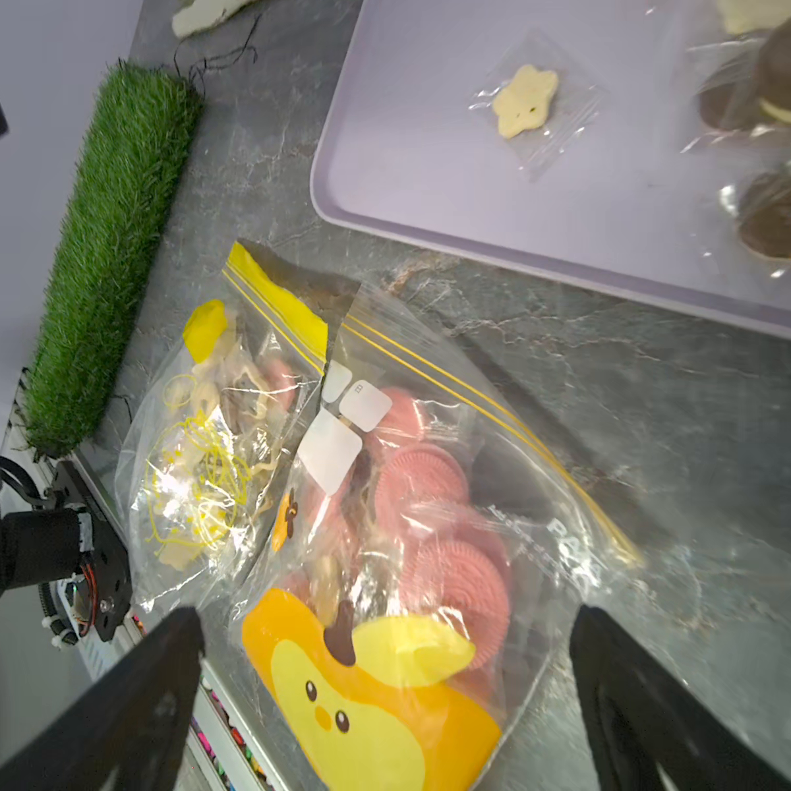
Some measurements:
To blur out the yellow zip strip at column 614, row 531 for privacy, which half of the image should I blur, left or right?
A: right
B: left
A
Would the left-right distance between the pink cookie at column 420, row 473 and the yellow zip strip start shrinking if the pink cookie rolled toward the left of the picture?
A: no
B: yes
A
